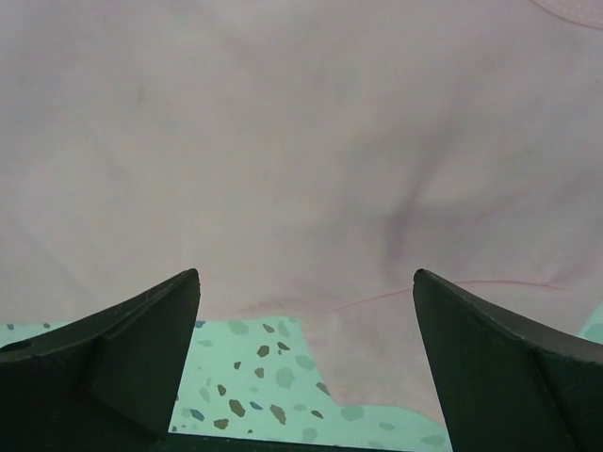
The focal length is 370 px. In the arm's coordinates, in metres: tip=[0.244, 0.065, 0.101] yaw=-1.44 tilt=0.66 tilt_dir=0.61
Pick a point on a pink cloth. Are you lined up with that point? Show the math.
Pink cloth: at (308, 151)
Going straight down, the gripper lands at: (356, 219)
Gap right in the picture: about -0.031 m
Gap up in the picture: about 0.041 m
Picture right, in the arm's axes = (cos(yaw), sin(yaw)) = (cos(-1.44), sin(-1.44)) = (0.130, -0.991)
Picture up, in the arm's axes = (-sin(yaw), cos(yaw)) = (0.991, 0.130)
Move = gap right * picture right + gap up * picture up = -0.031 * (0.130, -0.991) + 0.041 * (0.991, 0.130) = (0.037, 0.036) m
Goal = tip + move = (0.244, 0.065) + (0.037, 0.036) = (0.281, 0.101) m
Distance to move = sqrt(0.037^2 + 0.036^2) = 0.052 m
Lined up (within 0.02 m)? 0.052 >= 0.02, so no
